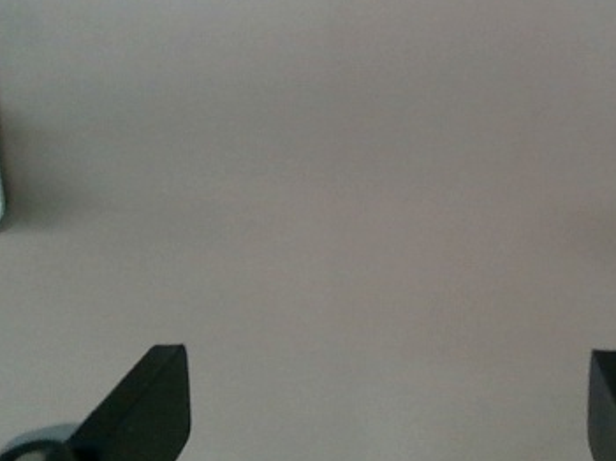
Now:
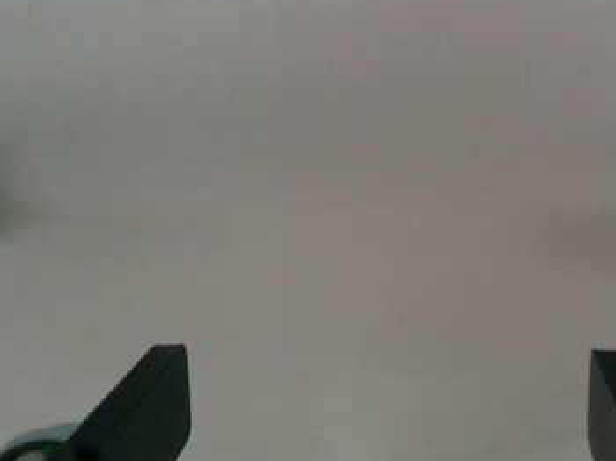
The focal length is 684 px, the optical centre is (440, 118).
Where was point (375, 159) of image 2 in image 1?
[422, 152]
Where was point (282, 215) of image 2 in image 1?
[329, 207]
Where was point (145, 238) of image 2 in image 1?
[195, 228]
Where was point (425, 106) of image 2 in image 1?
[472, 100]
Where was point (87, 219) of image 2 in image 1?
[139, 208]
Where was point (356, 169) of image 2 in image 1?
[403, 163]
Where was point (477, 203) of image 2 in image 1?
[525, 198]
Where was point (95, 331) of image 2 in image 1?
[147, 318]
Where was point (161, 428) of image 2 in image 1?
on the gripper
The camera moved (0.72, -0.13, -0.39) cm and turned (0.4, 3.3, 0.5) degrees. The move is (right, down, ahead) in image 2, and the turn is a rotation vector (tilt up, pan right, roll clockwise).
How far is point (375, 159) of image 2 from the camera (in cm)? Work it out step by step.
In image 1: (422, 152)
Lens distortion: small
Without the rotation = (422, 152) rotated by (-0.4, -3.3, -0.5) degrees = (383, 157)
Shift in x = 383 - 375 = 8 px, too small to triangulate
Depth by eye ≈ 58.0 cm
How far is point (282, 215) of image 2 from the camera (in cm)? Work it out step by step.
In image 1: (329, 207)
Lens distortion: small
Without the rotation = (329, 207) rotated by (-0.4, -3.3, -0.5) degrees = (289, 214)
Shift in x = 289 - 282 = 7 px, too small to triangulate
Depth by eye ≈ 59.1 cm
